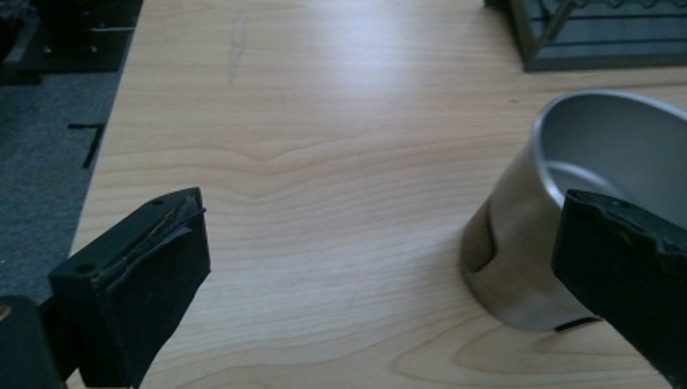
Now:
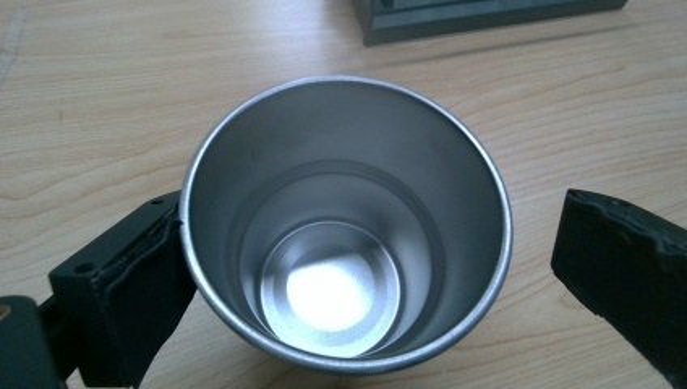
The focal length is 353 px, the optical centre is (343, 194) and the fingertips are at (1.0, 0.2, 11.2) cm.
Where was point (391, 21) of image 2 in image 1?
[553, 53]
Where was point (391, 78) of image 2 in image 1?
[550, 102]
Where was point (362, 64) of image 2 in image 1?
[523, 86]
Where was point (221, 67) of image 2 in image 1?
[406, 75]
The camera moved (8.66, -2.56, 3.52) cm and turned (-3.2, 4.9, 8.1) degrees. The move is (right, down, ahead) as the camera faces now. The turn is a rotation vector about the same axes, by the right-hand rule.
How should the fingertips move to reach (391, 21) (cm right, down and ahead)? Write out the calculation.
Match in image 1: (553, 53)
Lens distortion: small
Corrected for the turn = (553, 53) rotated by (3.2, -4.9, -8.1) degrees = (496, 10)
Disparity in x = 496 - 391 = 105 px
Pixels from centre = 496 - 343 = 153 px
Depth = (focal length · move right - pixels from centre · move ahead) / disparity = (353 · 8.66 - 153 · 3.52) / 105 = (3056.98 - 538.56) / 105 = 2518.42 / 105 = 24.0 cm
Right of the camera = (x - centre x) · depth / focal length = (391 - 343) · 24.0 / 353 = 3.3 cm
Down from the camera = (y - centre y) · depth / focal length = (21 - 194) · 24.0 / 353 = -11.8 cm
From the fingertips = (right, down, depth) - fingertips = (3.3, -11.8, 24.0) - (1.0, 0.2, 11.2) = (2.3, -12.0, 12.8) cm
Between the fingers? no
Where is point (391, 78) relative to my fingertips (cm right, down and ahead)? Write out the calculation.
Match in image 1: (550, 102)
Lens distortion: small
Corrected for the turn = (550, 102) rotated by (3.2, -4.9, -8.1) degrees = (499, 60)
Disparity in x = 499 - 391 = 108 px
Pixels from centre = 499 - 343 = 156 px
Depth = (focal length · move right - pixels from centre · move ahead) / disparity = (353 · 8.66 - 156 · 3.52) / 108 = (3056.98 - 549.12) / 108 = 2507.86 / 108 = 23.2 cm
Right of the camera = (x - centre x) · depth / focal length = (391 - 343) · 23.2 / 353 = 3.2 cm
Down from the camera = (y - centre y) · depth / focal length = (78 - 194) · 23.2 / 353 = -7.6 cm
From the fingertips = (right, down, depth) - fingertips = (3.2, -7.6, 23.2) - (1.0, 0.2, 11.2) = (2.2, -7.8, 12.0) cm
Between the fingers? no
